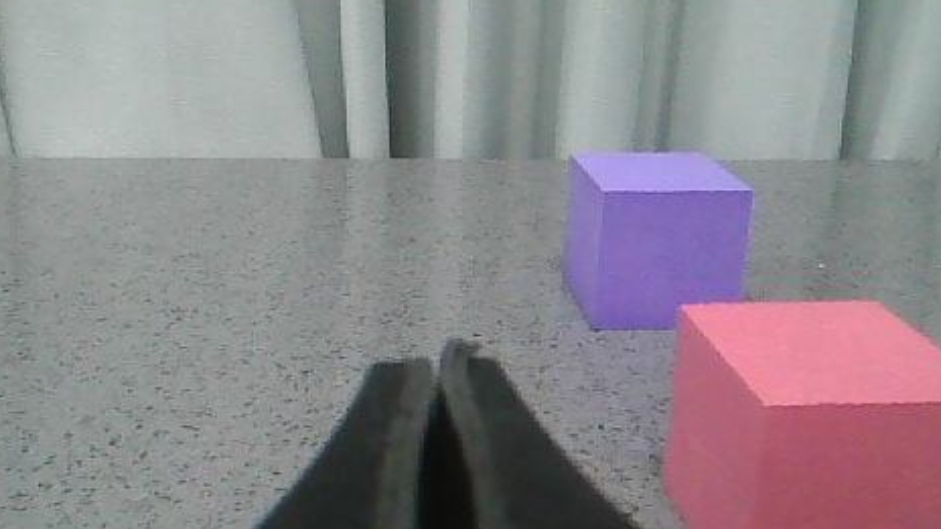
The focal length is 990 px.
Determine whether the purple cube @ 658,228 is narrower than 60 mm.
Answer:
no
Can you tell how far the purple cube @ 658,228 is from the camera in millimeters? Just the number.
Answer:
396
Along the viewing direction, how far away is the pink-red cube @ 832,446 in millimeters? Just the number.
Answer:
235
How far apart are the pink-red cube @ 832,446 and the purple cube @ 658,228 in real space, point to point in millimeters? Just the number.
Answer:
167
